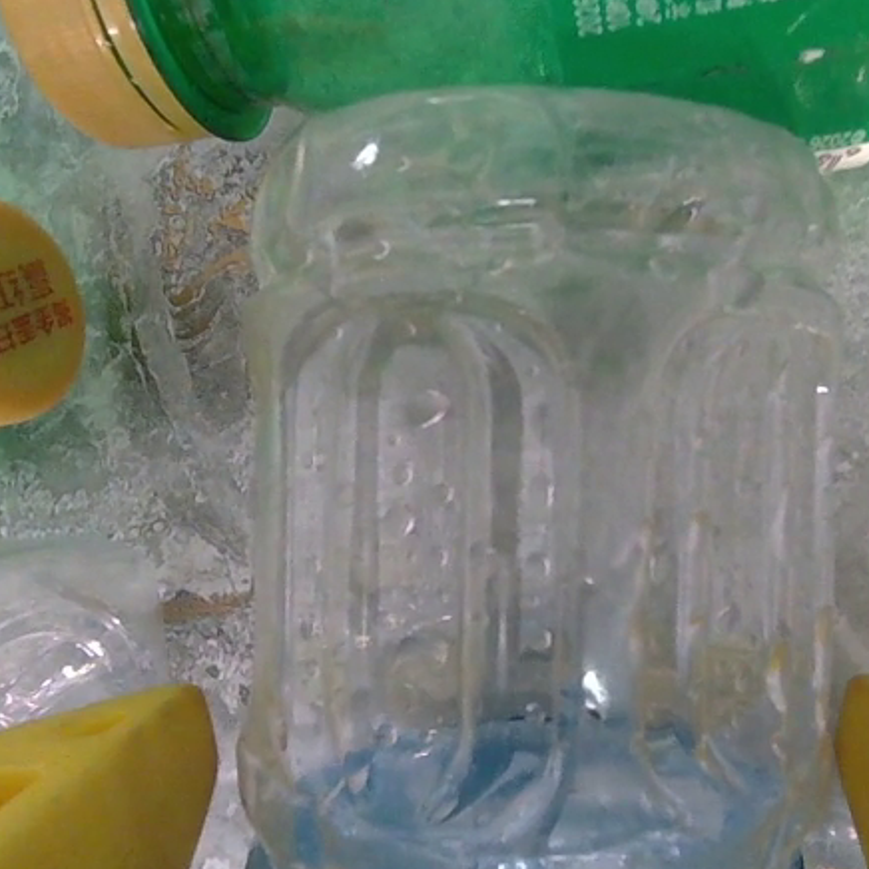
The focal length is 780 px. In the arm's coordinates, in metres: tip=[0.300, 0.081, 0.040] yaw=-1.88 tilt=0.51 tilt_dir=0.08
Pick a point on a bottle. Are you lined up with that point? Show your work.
Bottle: at (545, 329)
Spot straight below the gripper: (527, 720)
Gap right in the picture ≈ 0.009 m
Gap up in the picture ≈ 0.042 m
Picture right, in the arm's axes = (cos(yaw), sin(yaw)) = (cos(-1.88), sin(-1.88)) = (-0.304, -0.953)
Picture up, in the arm's axes = (-sin(yaw), cos(yaw)) = (0.953, -0.304)
Move = gap right × picture right + gap up × picture up = 0.009 × (-0.304, -0.953) + 0.042 × (0.953, -0.304) = (0.037, -0.021) m
Target = tip + move = (0.300, 0.081) + (0.037, -0.021) = (0.337, 0.060) m
Distance to move = √(0.037² + (-0.021)²) = 0.043 m
Lined up (within 0.02 m)? 0.043 ≥ 0.02, so no
